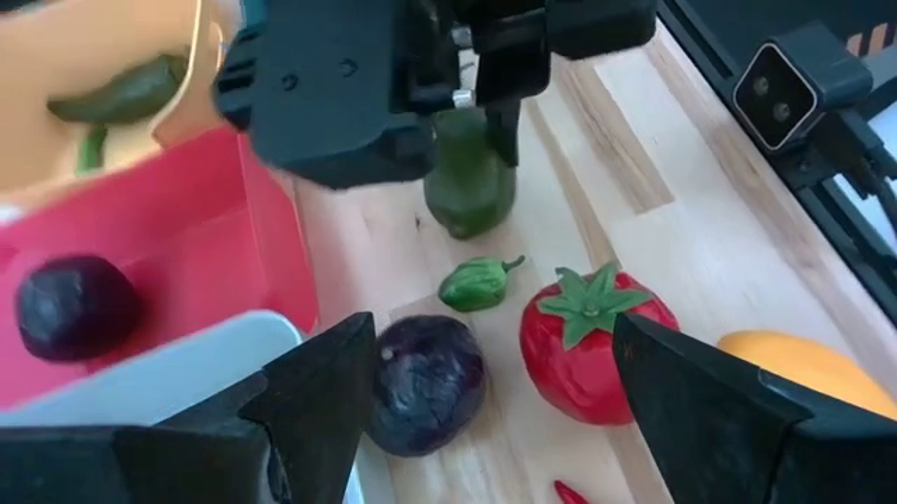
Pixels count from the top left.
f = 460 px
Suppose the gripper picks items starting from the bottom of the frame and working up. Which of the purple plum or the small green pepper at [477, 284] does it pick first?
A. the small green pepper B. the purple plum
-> B.
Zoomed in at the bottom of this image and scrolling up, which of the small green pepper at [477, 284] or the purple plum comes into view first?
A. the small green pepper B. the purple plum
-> B.
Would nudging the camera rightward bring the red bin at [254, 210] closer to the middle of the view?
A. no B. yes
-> A.
